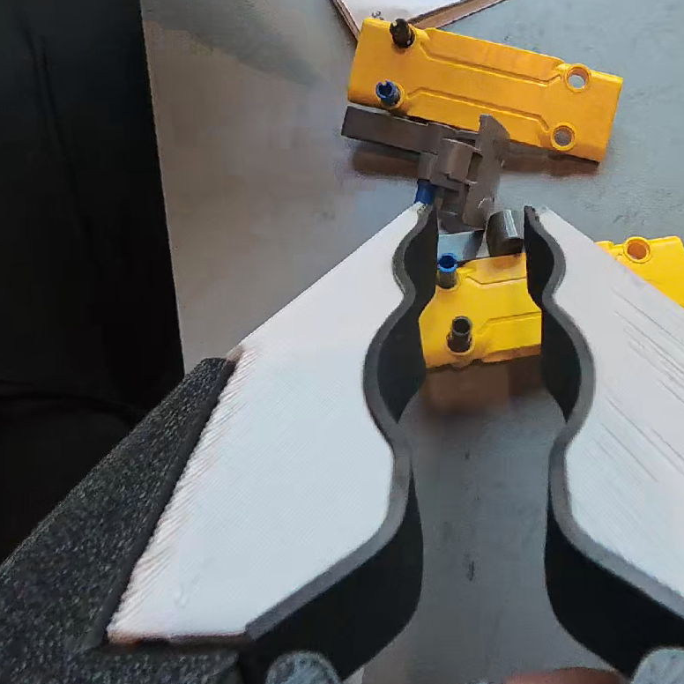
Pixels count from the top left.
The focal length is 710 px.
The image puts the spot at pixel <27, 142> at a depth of 37.4 cm.
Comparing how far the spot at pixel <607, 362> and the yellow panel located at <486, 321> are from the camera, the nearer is the spot at pixel <607, 362>.
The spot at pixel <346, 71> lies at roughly 21.5 cm from the camera.
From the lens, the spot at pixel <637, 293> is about 10.1 cm away.
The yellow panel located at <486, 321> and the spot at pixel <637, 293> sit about 5.9 cm from each other.
